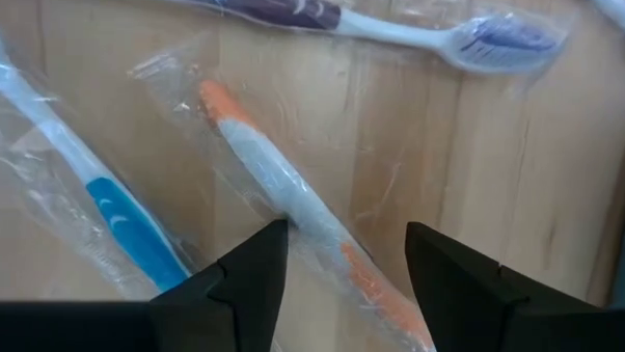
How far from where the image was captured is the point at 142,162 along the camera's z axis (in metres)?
0.096

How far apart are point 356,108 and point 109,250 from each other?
85 millimetres

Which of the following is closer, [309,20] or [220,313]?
[220,313]

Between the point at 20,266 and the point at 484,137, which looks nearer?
the point at 20,266

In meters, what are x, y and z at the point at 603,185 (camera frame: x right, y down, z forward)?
(0.116, 0.004, 0.132)

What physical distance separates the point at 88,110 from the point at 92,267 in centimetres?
4.5

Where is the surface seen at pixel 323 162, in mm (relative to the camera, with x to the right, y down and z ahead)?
(4, -4, 107)

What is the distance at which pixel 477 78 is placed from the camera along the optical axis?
0.112 m

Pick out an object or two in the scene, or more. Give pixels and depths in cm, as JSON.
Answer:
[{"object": "orange-and-white brush", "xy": [294, 213], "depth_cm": 10.8}, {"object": "blue-handled brush", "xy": [124, 227], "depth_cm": 9.5}]

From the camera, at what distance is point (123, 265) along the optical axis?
0.100 meters

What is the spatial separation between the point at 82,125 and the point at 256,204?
5.2cm

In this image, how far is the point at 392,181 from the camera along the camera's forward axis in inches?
4.45

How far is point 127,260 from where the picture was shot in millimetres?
100

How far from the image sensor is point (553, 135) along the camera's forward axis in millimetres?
123

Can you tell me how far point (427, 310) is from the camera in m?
0.089

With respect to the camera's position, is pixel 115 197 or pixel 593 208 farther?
pixel 593 208

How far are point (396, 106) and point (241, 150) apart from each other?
0.167 feet

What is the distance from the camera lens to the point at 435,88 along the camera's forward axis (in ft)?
0.360
